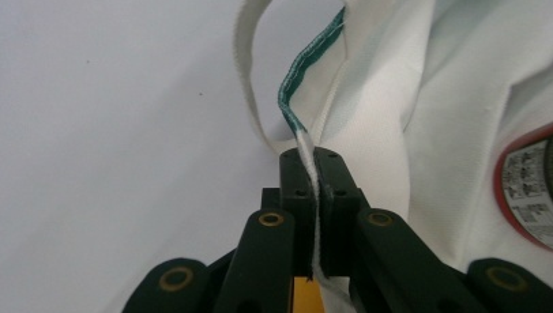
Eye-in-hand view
**Tell me the distance between the spot at (145,61) and the spot at (161,169).
[A] 16.8 cm [B] 7.7 cm**
[B] 7.7 cm

**Which of the spot at (275,245) and the spot at (229,217) is at the greater distance from the camera?
[A] the spot at (275,245) [B] the spot at (229,217)**
[B] the spot at (229,217)

**Say how far the spot at (229,217) is from the spot at (269,105).
[A] 7.0 cm [B] 15.2 cm**
[A] 7.0 cm

**If you measured straight from the spot at (214,64) to the spot at (275,245) with a ruler, what would you get?
[A] 33.0 cm [B] 69.9 cm [C] 15.6 cm**
[C] 15.6 cm

**How far away from the viewer does the spot at (214,64) sit?
[A] 34.3 cm [B] 19.1 cm**
[B] 19.1 cm

**Distance of the spot at (161,169) from the lens?
[A] 30.7 cm [B] 17.8 cm**
[B] 17.8 cm

**Is the spot at (138,4) at less than 9 cm from the camera?
[A] Yes [B] No**
[B] No

**Is distance camera to the spot at (145,61) smaller than 10 cm?
[A] Yes [B] No**
[B] No

